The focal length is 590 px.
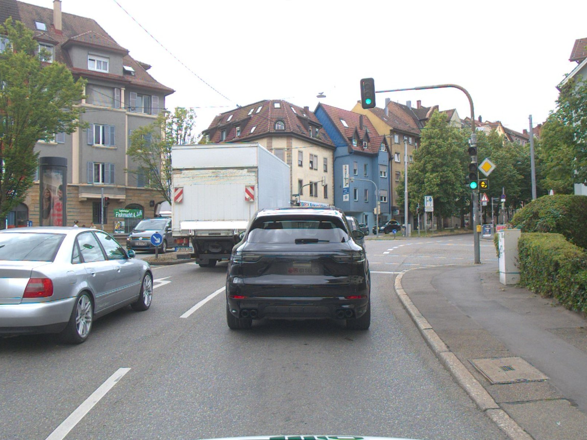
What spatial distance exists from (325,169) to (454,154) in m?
18.0

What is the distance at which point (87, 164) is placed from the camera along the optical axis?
51.0 metres

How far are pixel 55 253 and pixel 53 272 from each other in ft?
1.24

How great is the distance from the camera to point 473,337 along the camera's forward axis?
7.25 meters

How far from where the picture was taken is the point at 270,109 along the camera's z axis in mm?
71069

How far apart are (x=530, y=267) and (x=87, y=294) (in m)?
7.68

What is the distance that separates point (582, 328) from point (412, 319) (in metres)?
2.35

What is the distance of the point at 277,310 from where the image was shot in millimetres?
7265

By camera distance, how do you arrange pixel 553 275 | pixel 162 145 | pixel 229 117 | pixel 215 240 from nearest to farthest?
pixel 553 275 → pixel 215 240 → pixel 162 145 → pixel 229 117

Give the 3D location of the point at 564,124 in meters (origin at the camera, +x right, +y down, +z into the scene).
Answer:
(7.35, -2.46, 16.13)

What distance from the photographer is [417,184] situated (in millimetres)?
64360

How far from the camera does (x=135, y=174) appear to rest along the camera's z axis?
54739 millimetres

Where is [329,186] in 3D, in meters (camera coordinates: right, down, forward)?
(4.62, -4.08, 76.65)

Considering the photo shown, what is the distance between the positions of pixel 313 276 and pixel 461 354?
6.33 feet

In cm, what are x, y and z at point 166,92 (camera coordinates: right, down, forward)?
(-1217, -1164, 5647)

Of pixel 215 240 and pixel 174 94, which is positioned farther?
pixel 174 94

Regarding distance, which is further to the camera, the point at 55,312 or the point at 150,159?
the point at 150,159

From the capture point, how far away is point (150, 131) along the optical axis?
163ft

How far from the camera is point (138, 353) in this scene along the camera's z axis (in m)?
6.83

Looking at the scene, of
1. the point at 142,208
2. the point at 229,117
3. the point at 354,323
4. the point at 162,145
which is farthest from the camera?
the point at 229,117

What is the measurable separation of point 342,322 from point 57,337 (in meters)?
3.39

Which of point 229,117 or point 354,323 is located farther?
point 229,117

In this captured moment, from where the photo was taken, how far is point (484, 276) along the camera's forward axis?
13.6m
